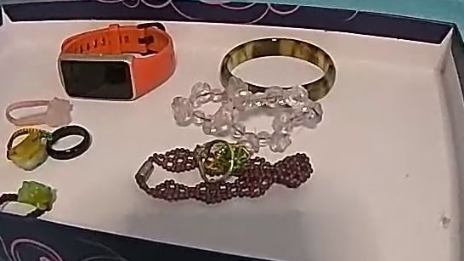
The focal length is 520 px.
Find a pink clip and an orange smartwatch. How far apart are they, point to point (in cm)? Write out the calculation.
Pink clip: at (56, 110), depth ≈ 25.8 cm
Orange smartwatch: at (117, 60), depth ≈ 25.5 cm
Difference in the image plane ≈ 4.0 cm
Depth difference = 25.8 - 25.5 = 0.3 cm
Straight-line distance = √(difference in the image plane² + depth difference²) = √(4.0² + 0.3²) = 4.0 cm
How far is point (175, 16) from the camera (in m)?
0.30
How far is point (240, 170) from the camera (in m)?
0.22
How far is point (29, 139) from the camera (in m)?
0.23
